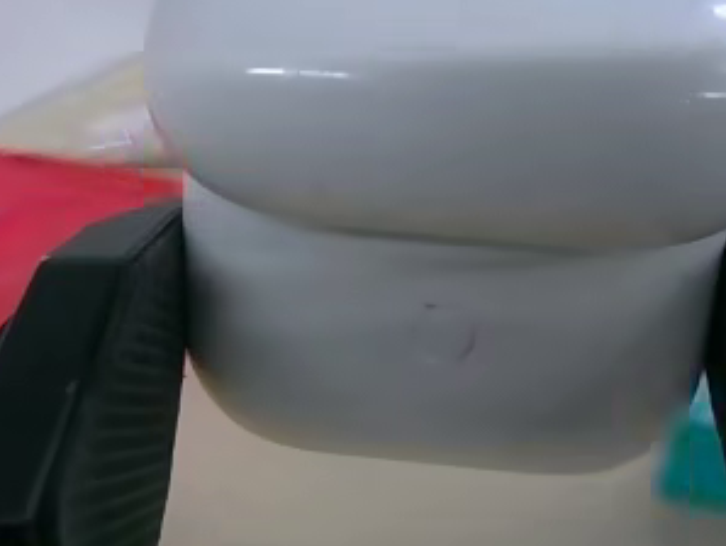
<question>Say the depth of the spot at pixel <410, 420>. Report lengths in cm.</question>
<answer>The depth of the spot at pixel <410, 420> is 9.1 centimeters.</answer>
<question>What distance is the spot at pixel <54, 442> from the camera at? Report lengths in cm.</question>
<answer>In this image, the depth of the spot at pixel <54, 442> is roughly 6.3 centimeters.</answer>
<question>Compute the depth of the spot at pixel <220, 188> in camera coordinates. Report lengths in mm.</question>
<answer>From the lens, the spot at pixel <220, 188> is about 82 millimeters away.</answer>
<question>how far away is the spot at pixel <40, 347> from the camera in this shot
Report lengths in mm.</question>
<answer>The spot at pixel <40, 347> has a depth from the camera of 71 millimeters.</answer>
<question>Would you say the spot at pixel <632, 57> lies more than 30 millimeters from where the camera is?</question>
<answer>yes</answer>
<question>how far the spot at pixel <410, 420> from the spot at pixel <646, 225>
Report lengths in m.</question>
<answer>The distance separating the spot at pixel <410, 420> and the spot at pixel <646, 225> is roughly 0.029 meters.</answer>
